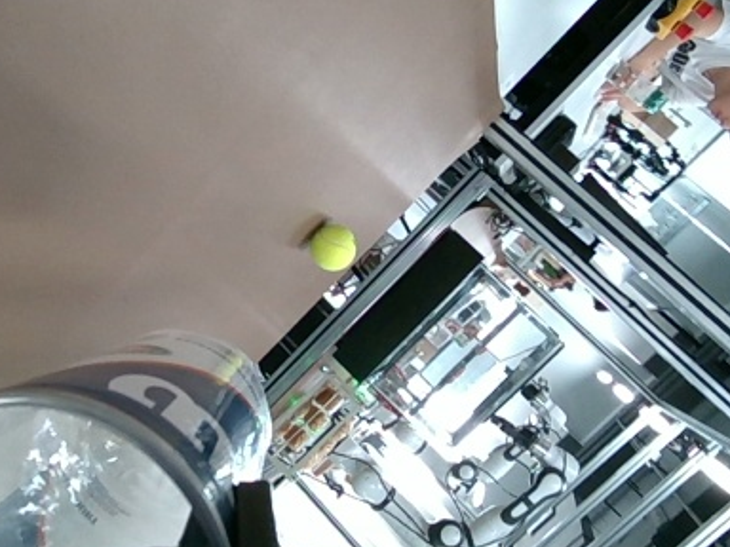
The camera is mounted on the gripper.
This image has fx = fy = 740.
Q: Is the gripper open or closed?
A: It's hard to tell, because too little of the gripper is in view.
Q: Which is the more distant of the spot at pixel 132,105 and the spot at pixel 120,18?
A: spot at pixel 132,105
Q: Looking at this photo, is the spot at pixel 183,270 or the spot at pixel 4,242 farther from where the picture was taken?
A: spot at pixel 183,270
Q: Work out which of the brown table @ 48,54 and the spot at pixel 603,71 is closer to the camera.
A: brown table @ 48,54
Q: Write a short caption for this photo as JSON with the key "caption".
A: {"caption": "A tilted view of a tabletop in a robotics lab, with metal frames and robot arms in the background"}
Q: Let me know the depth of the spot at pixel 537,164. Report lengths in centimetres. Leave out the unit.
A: 137.9
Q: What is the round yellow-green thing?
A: It's a tennis ball.
